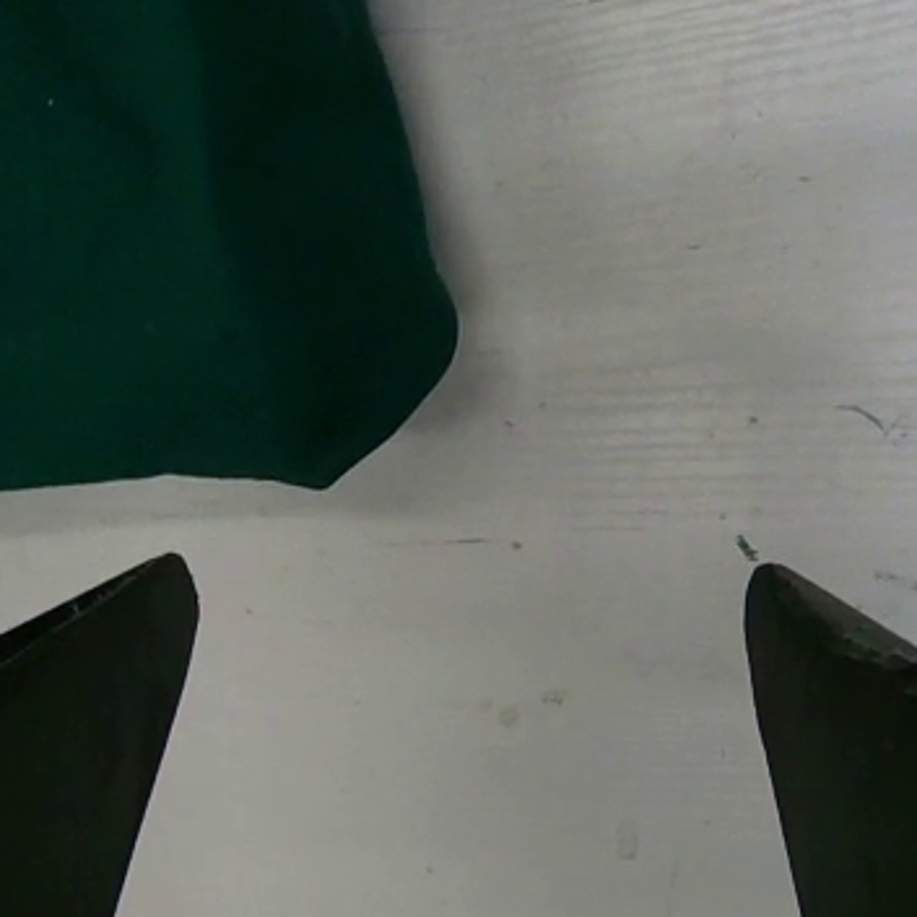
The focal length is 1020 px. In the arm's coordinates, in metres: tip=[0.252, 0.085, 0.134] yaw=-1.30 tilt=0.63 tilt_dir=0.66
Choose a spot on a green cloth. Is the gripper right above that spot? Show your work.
Green cloth: pixel (50, 206)
Where the gripper would land: (613, 394)
Gap right in the image ≈ -0.106 m
Gap up in the image ≈ 0.049 m
Image right, in the arm's axes = (cos(yaw), sin(yaw)) = (cos(-1.30), sin(-1.30)) = (0.267, -0.964)
Image up, in the arm's axes = (-sin(yaw), cos(yaw)) = (0.964, 0.267)
Move = gap right × image right + gap up × image up = -0.106 × (0.267, -0.964) + 0.049 × (0.964, 0.267) = (0.019, 0.115) m
Goal = tip + move = (0.252, 0.085) + (0.019, 0.115) = (0.271, 0.200) m
Distance to move = √(0.019² + 0.115²) = 0.117 m
Lined up (within 0.02 m)? 0.117 ≥ 0.02, so no
